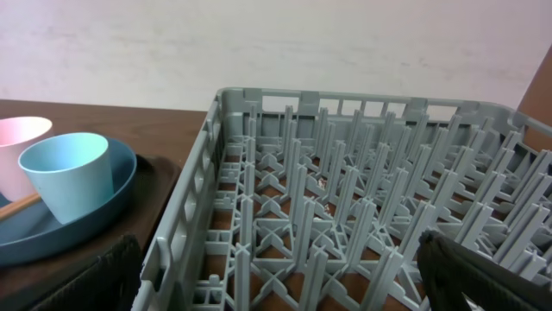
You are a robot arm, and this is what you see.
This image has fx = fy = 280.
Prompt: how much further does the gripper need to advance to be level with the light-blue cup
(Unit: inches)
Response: About 6.4 inches along the axis.

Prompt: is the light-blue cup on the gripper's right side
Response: No.

